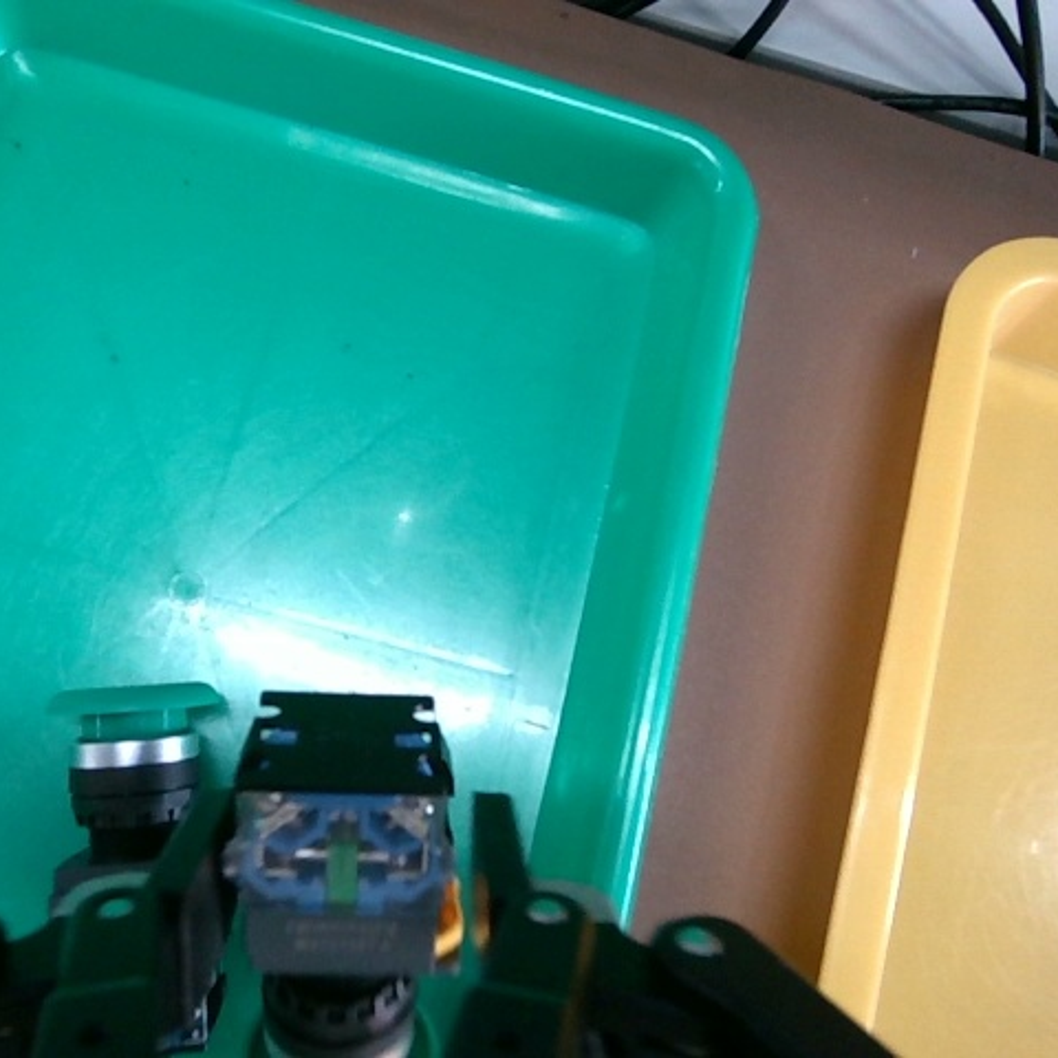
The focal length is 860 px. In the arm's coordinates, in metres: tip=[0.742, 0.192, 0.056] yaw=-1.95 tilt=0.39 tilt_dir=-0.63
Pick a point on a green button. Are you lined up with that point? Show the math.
Green button: at (344, 774)
Spot straight below the gripper: (359, 843)
Error right in the image ≈ -0.003 m
Error up in the image ≈ 0.013 m
Image right, in the arm's axes = (cos(yaw), sin(yaw)) = (cos(-1.95), sin(-1.95)) = (-0.370, -0.929)
Image up, in the arm's axes = (-sin(yaw), cos(yaw)) = (0.929, -0.370)
Move = error right × image right + error up × image up = -0.003 × (-0.370, -0.929) + 0.013 × (0.929, -0.370) = (0.013, -0.002) m
New position = tip + move = (0.742, 0.192) + (0.013, -0.002) = (0.755, 0.190) m
Length of the move = √(0.013² + (-0.002)²) = 0.013 m
Lined up (within 0.02 m)? 0.013 < 0.02, so yes
